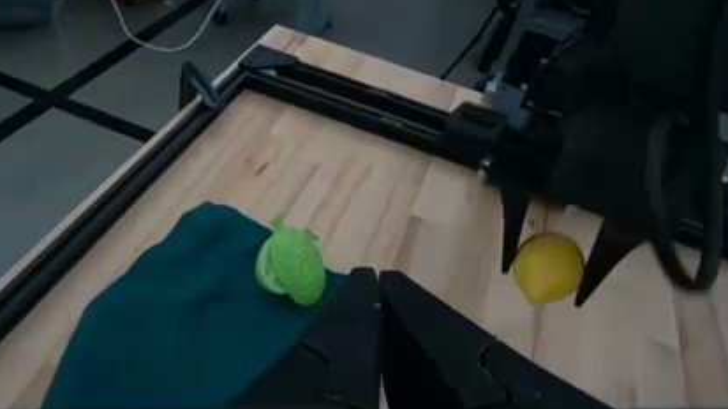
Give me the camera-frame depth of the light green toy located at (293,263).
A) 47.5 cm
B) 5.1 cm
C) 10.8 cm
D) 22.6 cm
A
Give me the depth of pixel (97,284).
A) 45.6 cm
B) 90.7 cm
A
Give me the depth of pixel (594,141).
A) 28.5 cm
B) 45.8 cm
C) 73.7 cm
A
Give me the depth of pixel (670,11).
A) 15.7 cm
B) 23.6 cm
B
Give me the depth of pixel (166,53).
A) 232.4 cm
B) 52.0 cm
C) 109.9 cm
A
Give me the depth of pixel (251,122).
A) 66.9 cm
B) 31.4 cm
A
